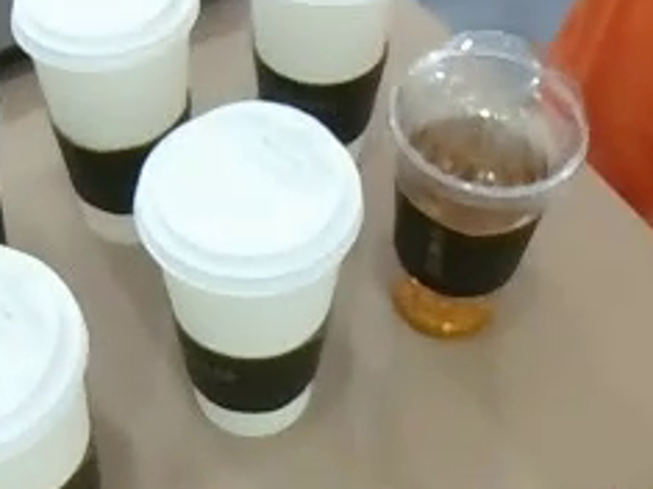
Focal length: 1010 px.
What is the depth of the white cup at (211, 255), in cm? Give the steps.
Physical size ≈ 7.8 cm
Opposite edges: (144, 236), (330, 290)
Size in pixels = sqrt((330 - 144)^2 + (290 - 236)^2) = 194 px
Depth = focal length * physical size / size in pixels = 1010 * 7.8 / 194 = 40.6 cm
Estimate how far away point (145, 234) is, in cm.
38.5
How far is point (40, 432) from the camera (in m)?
0.337
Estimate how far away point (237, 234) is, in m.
0.377
